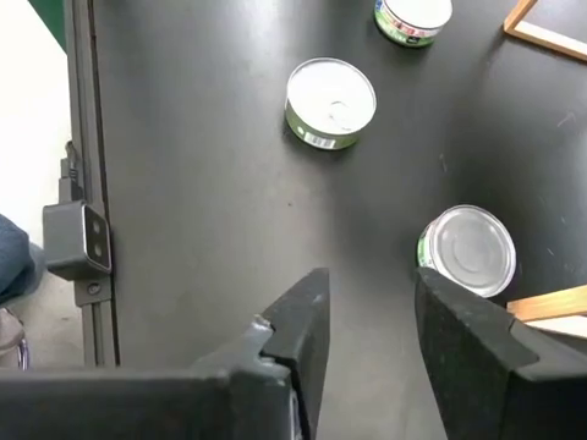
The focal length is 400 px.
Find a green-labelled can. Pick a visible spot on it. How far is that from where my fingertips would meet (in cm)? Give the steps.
Where the fingertips would meet: pixel (377, 286), depth ≈ 10.9 cm
Green-labelled can: pixel (410, 20), depth ≈ 43.8 cm
Forward = object depth − fingertip depth = 43.8 − 10.9 = 32.9 cm
Right of the fingertips ≈ 6.9 cm
Down from the fingertips ≈ -23.9 cm
Total distance = √(forward² + right² + down²) = √(32.9² + 6.9² + (-23.9)²) = 41.2 cm
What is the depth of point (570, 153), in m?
0.47
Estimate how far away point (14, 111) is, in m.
0.97
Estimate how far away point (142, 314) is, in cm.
30.7
